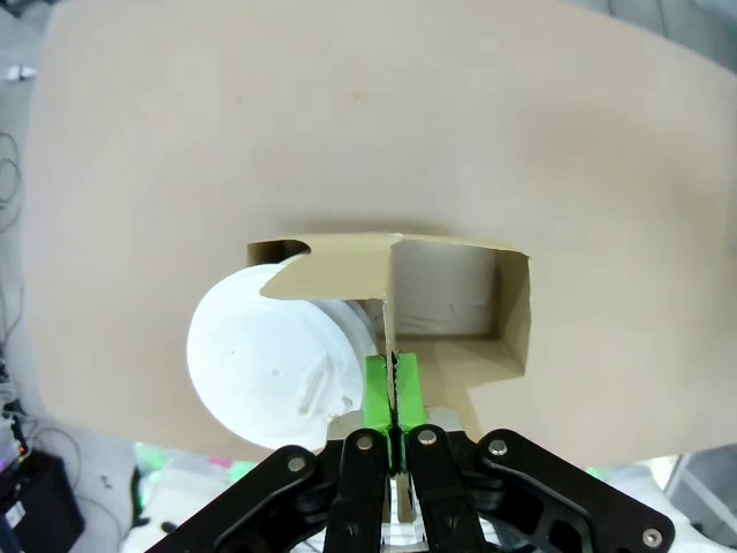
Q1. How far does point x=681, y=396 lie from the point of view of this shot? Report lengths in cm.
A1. 47.5 centimeters.

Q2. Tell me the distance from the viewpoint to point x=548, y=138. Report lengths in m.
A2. 0.417 meters.

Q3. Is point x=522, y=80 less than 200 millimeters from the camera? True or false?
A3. False.

